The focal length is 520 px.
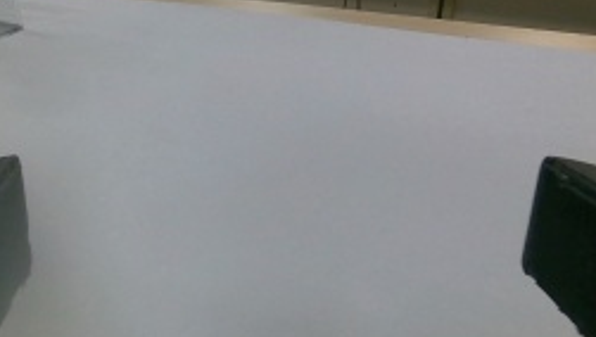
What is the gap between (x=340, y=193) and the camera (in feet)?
0.796

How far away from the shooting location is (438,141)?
28.2 centimetres

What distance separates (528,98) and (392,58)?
0.094 m

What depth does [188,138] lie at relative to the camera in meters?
0.282

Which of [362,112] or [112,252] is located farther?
[362,112]

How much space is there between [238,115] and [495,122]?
0.143 m

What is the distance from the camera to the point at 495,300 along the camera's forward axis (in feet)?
0.633

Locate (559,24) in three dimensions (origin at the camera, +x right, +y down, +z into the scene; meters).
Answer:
(0.693, -0.388, 1.467)

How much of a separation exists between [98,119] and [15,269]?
233 millimetres

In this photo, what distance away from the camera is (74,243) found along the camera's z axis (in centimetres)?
21.0

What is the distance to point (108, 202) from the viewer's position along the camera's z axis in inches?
9.14

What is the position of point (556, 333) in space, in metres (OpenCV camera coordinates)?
(0.082, 0.053, 0.182)

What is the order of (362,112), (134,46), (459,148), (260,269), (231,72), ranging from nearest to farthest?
(260,269), (459,148), (362,112), (231,72), (134,46)

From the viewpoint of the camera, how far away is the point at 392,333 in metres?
0.179

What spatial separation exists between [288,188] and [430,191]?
0.211ft

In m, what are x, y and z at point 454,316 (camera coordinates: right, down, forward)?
(0.052, 0.050, 0.186)

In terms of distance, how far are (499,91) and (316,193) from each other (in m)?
0.156

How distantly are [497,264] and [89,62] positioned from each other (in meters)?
0.309

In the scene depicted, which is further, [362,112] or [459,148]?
[362,112]

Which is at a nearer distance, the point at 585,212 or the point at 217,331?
the point at 585,212

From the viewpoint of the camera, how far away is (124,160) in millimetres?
263

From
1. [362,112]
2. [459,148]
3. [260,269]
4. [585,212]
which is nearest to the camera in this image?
[585,212]

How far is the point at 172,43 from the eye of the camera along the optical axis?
404 millimetres
